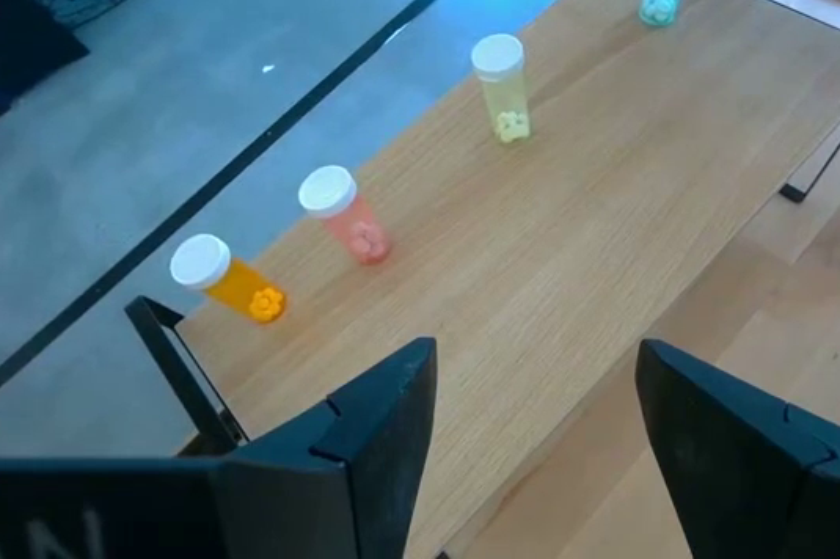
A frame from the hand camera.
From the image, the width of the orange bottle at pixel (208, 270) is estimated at 24mm.
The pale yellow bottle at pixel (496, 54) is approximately 23mm in width.
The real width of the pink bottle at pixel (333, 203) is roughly 23mm.
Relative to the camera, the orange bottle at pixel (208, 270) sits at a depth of 235mm.
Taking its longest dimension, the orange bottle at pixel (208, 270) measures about 63mm.
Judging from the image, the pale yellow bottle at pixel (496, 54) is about 61mm long.
